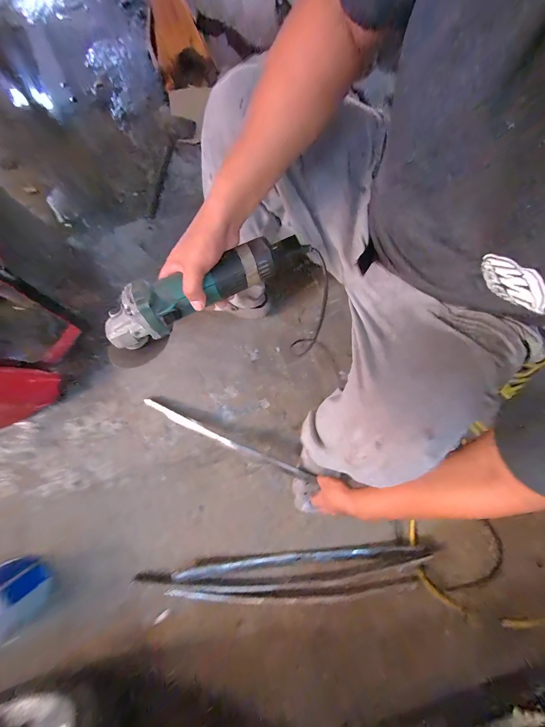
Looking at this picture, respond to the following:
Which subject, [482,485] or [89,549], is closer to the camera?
[482,485]

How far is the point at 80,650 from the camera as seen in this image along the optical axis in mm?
643

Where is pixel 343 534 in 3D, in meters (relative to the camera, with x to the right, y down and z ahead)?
(0.206, 0.496, 0.767)

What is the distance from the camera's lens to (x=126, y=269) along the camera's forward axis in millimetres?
938

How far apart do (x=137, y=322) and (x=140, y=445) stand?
0.589 meters

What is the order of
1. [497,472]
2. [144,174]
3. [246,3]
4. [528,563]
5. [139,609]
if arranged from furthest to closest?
[246,3] > [144,174] > [528,563] > [139,609] > [497,472]

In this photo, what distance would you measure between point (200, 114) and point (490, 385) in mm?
1303

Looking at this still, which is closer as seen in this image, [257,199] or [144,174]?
[257,199]

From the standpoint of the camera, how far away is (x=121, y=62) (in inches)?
42.20

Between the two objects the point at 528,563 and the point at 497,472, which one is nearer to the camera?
the point at 497,472

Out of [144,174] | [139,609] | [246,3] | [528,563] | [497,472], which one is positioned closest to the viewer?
[497,472]

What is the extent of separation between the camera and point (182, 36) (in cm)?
91.3

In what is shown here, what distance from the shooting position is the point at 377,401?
0.311m

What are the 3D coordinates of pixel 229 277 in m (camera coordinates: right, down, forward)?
(-0.060, -0.120, 0.369)

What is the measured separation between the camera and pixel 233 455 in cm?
78.5

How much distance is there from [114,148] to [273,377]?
3.410 feet

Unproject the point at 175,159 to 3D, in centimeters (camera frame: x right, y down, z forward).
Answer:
(-36.2, -75.7, 98.6)

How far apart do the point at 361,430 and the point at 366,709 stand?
28.37 inches

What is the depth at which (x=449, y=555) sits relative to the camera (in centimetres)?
75.4

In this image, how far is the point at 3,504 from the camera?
766 millimetres

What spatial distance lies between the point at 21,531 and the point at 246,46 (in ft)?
6.181

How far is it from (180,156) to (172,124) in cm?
10.5

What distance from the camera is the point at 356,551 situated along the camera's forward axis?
29.83 inches
